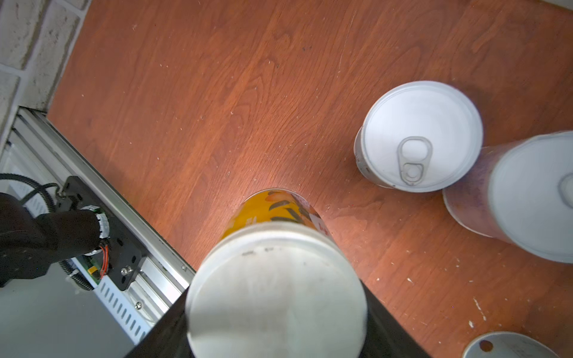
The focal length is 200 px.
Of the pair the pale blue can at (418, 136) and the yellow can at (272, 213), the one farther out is the pale blue can.
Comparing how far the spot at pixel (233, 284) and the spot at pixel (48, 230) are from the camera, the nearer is the spot at pixel (233, 284).
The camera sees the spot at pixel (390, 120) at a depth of 0.151 m.
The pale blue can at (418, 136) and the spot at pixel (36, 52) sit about 0.644 m from each other.
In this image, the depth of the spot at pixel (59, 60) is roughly 0.416 m.
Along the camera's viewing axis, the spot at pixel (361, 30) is 0.217 m out.
